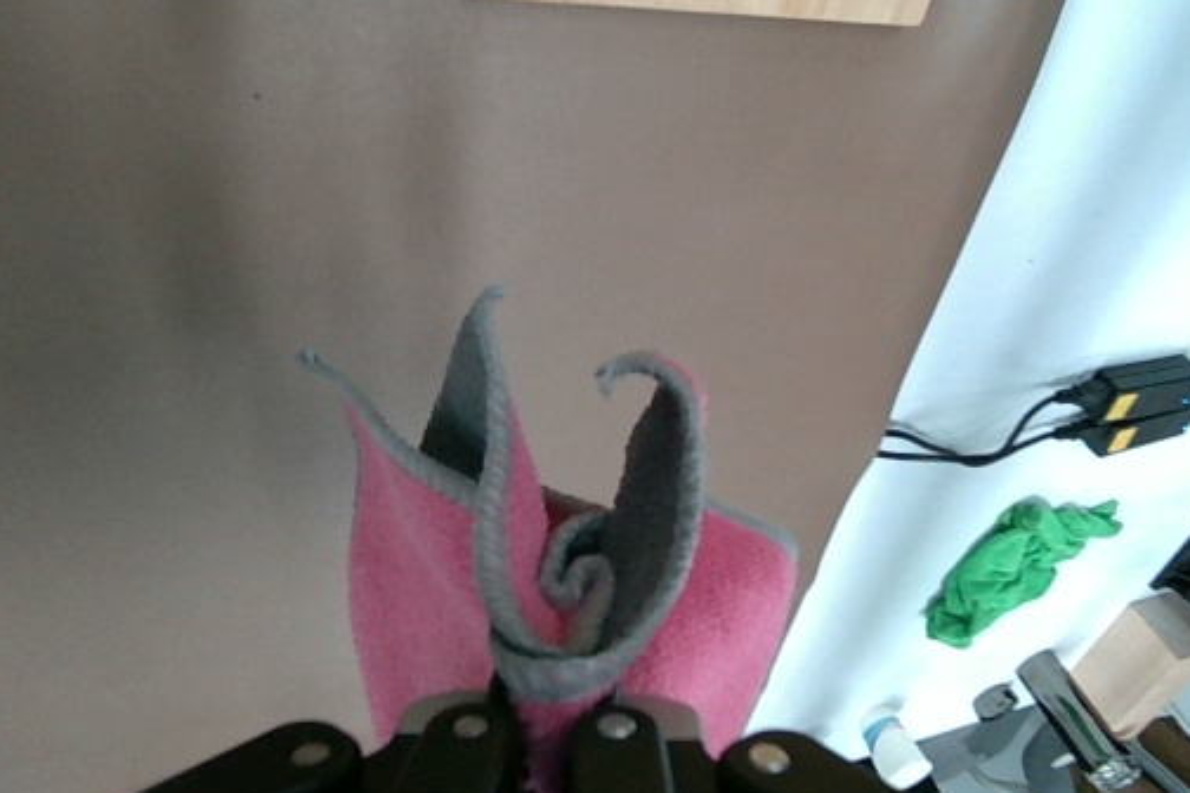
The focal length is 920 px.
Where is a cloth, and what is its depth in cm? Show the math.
Pixel: (1007, 569)
Edge pixels: (928, 631), (1078, 508)
Size in pixels = sqrt((1078 - 928)**2 + (631 - 508)**2) = 194 px
Real size ~ 20.3 cm
Depth = focal length * real size / size in pixels = 920 * 20.3 / 194 = 96.3 cm
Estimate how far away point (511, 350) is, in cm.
53.6
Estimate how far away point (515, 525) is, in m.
0.145
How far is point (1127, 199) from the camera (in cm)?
65.2
